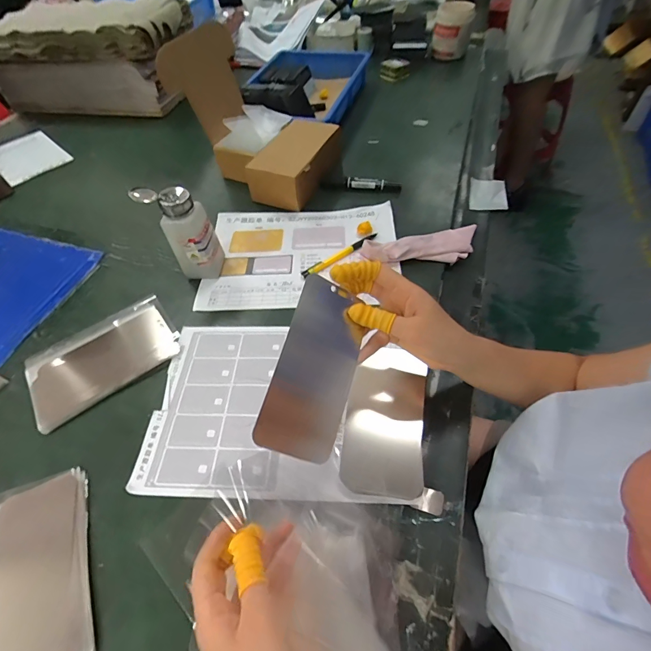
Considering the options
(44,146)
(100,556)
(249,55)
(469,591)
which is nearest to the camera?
(100,556)

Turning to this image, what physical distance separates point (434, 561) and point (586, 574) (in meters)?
0.119

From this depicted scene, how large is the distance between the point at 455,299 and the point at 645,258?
1.478 meters

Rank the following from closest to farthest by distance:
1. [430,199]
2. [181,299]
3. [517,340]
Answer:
[181,299]
[430,199]
[517,340]

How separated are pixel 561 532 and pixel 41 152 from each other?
43.20 inches

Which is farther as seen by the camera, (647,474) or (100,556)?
(100,556)

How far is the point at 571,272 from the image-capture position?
1.473 m

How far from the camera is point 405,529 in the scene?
1.115ft

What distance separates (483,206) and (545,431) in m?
0.404

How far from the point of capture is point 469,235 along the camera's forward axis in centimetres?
55.8

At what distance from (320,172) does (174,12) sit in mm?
551

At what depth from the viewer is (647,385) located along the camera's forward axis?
0.818ft

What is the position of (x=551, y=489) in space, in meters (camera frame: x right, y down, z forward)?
(0.189, 0.137, 0.302)

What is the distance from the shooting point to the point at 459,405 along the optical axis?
0.408m

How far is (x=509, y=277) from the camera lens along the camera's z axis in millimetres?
1433

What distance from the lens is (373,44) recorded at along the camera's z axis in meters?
0.918

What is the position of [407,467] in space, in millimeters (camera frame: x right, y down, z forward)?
(84, 146, 371)

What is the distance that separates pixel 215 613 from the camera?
9.46 inches

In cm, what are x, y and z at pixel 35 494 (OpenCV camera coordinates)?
(-29.1, 17.0, 36.4)

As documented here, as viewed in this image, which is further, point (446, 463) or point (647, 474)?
point (446, 463)

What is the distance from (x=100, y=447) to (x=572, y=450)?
463 mm

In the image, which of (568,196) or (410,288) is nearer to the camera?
(410,288)

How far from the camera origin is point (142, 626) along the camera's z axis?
301 mm
